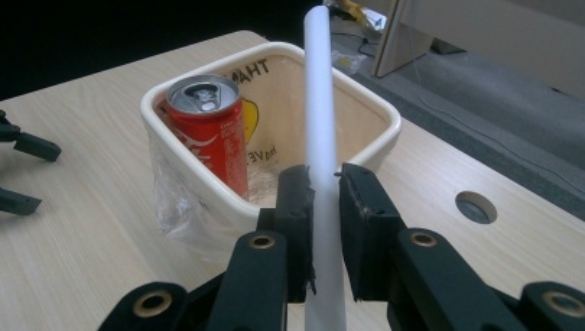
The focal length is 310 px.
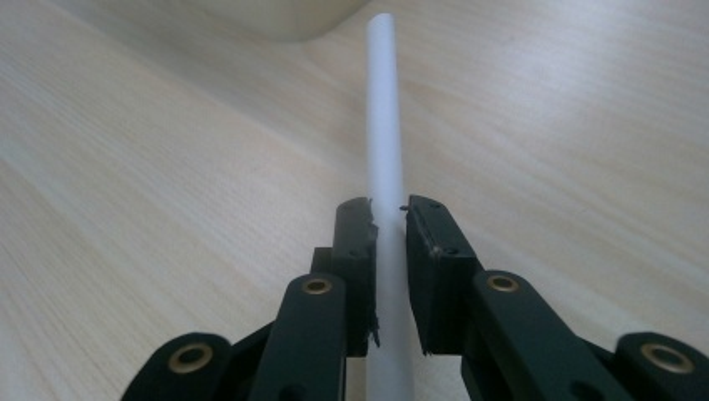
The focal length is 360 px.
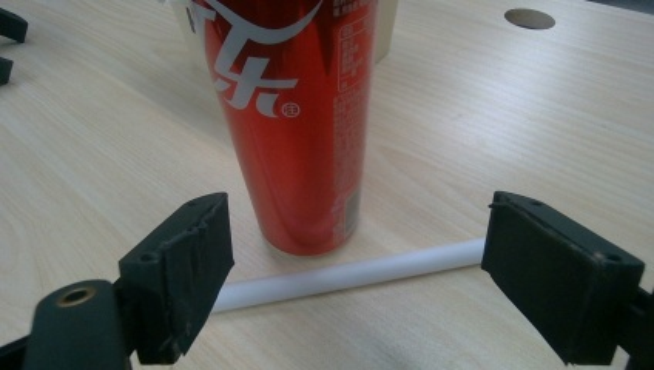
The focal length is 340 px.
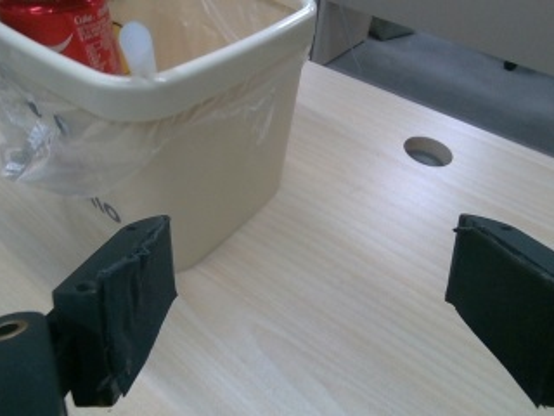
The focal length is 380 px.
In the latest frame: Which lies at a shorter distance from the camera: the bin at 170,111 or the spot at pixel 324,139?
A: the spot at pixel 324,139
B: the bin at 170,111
B: the bin at 170,111
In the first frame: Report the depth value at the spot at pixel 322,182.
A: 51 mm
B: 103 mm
B: 103 mm
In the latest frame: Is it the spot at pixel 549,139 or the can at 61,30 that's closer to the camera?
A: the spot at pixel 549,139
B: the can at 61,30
B: the can at 61,30
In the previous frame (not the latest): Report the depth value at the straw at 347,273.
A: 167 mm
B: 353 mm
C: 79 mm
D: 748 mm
A: 167 mm
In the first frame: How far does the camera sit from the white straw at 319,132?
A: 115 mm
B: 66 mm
A: 115 mm
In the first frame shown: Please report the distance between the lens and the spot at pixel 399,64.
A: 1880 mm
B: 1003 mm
A: 1880 mm
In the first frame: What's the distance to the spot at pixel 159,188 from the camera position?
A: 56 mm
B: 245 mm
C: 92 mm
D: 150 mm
B: 245 mm
